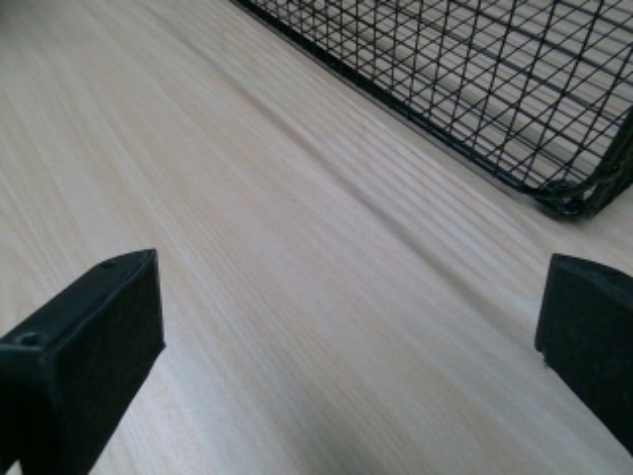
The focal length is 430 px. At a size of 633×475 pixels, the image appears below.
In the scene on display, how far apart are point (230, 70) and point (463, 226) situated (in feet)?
0.58

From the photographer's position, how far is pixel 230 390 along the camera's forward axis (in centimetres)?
16.1

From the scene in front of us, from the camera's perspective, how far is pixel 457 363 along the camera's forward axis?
0.16 m

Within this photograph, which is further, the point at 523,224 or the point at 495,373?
the point at 523,224

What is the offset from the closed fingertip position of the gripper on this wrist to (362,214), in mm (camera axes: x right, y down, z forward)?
(15, -17, 85)

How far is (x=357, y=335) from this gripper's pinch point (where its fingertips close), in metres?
0.06

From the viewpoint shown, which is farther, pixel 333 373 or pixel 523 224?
pixel 523 224

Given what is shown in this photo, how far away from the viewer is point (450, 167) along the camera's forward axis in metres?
0.21

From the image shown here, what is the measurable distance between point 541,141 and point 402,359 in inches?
4.96

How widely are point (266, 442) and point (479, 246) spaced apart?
11.4cm

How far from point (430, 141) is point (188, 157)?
12.7cm

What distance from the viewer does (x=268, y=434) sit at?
0.15 meters

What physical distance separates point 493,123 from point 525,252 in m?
0.07

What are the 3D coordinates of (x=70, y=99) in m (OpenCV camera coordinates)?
(-0.160, -0.089, 0.273)

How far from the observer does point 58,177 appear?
9.27 inches

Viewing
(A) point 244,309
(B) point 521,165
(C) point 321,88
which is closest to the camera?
(A) point 244,309

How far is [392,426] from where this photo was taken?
0.15 meters

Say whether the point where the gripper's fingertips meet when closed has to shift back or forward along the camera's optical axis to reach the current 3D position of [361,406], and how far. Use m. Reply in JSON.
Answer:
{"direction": "forward", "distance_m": 0.040}

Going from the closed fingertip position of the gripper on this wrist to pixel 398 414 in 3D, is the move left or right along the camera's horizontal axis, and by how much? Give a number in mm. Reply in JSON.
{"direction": "right", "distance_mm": 22}

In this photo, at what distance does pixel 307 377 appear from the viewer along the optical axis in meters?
0.16

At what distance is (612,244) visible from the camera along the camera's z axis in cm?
17.6

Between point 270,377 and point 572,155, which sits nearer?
point 270,377

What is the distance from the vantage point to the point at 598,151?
0.660ft

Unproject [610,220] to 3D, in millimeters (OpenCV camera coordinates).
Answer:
(123, -7, 182)

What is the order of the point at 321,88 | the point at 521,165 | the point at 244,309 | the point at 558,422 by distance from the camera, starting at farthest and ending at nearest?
the point at 321,88, the point at 521,165, the point at 244,309, the point at 558,422

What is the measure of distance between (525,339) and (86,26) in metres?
0.36

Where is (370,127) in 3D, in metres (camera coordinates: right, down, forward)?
(0.029, -0.058, 0.227)
